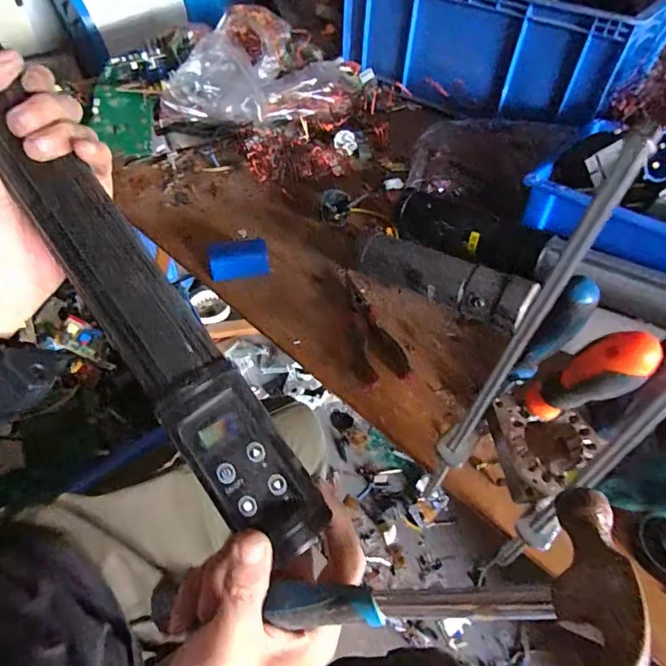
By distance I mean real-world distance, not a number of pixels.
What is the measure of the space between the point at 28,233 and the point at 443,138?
0.56m

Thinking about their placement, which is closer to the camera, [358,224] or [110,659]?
[110,659]

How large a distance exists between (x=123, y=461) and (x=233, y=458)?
2.016ft

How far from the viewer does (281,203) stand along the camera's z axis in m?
0.64

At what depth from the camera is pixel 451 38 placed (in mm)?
766

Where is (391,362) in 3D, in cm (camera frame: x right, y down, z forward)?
(5.9, 3.0, 48.7)

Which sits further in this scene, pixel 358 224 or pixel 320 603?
pixel 358 224

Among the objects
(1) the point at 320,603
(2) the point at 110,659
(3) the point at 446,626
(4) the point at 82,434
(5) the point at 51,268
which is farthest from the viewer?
(3) the point at 446,626

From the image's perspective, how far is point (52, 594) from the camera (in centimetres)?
41.7

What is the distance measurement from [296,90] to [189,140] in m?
0.19

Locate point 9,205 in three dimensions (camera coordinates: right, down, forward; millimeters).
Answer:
(-183, -72, 261)

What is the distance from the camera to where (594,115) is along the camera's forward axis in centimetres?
70.2

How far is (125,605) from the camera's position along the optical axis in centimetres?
47.3

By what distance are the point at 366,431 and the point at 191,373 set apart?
104.0 cm

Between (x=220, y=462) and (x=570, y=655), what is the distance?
1.02 m

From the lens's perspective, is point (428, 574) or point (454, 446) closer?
point (454, 446)

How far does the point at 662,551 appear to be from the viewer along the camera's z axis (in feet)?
1.26

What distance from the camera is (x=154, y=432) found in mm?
785

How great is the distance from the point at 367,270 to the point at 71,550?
424 millimetres

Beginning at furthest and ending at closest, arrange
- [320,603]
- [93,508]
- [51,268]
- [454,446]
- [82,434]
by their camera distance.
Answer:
1. [82,434]
2. [93,508]
3. [454,446]
4. [51,268]
5. [320,603]

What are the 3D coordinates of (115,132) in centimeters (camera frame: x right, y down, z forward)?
(-33.4, -30.6, 71.1)

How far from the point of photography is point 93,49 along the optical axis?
119.9cm

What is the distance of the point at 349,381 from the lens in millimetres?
476
